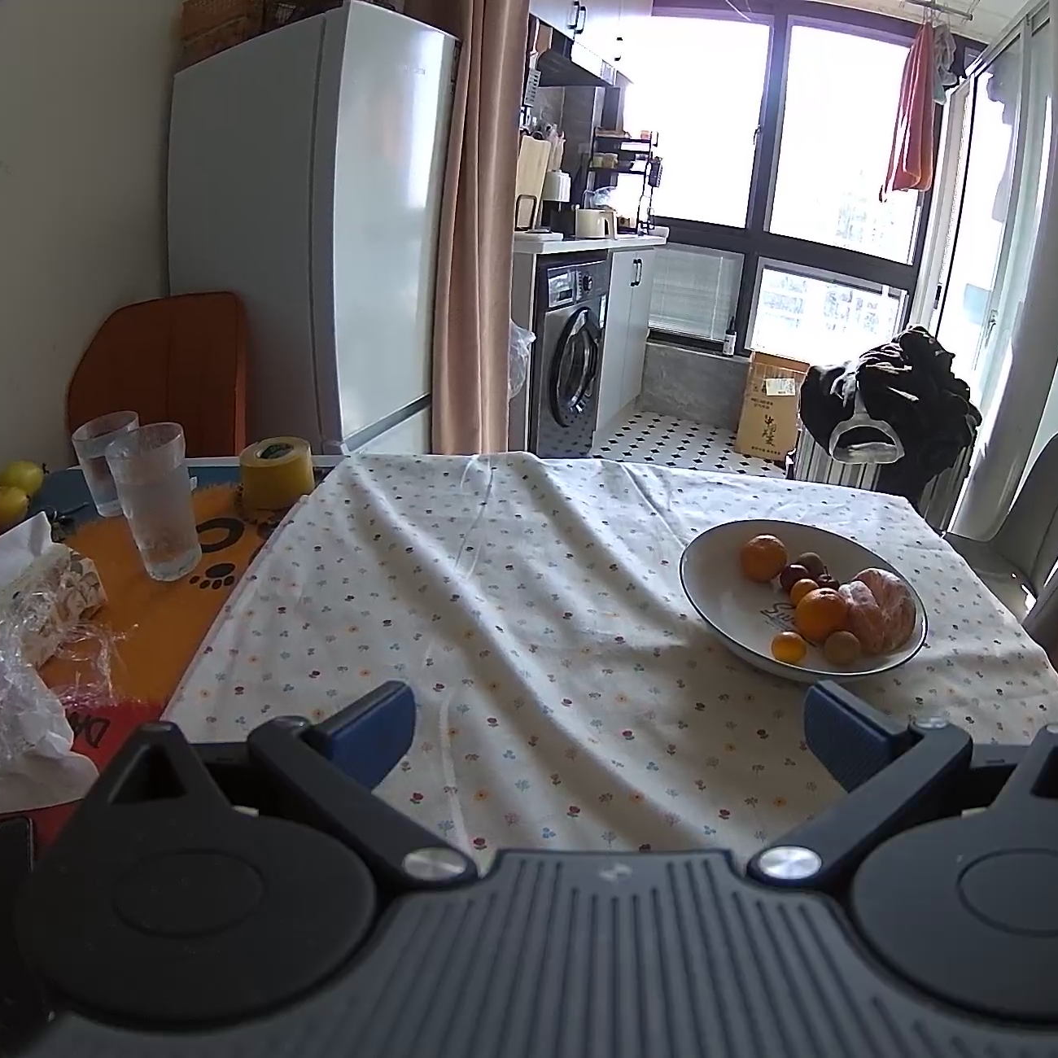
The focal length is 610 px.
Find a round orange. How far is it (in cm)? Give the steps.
Location: (765, 556)
Opposite edges: (745, 575), (780, 541)
Size in pixels = √((780 - 745)² + (575 - 541)²) = 49 px
Real size ≈ 4.2 cm
Distance = focal length · real size / size in pixels = 610 · 4.2 / 49 = 52.3 cm
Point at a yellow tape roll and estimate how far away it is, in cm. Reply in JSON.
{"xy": [277, 475], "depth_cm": 54.6}
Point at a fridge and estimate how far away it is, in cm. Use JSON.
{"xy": [308, 137], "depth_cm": 78.3}
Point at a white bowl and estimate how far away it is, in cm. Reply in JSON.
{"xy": [747, 611], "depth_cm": 48.4}
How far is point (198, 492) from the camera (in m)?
0.569
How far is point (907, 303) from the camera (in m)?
2.516
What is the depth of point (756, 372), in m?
2.570
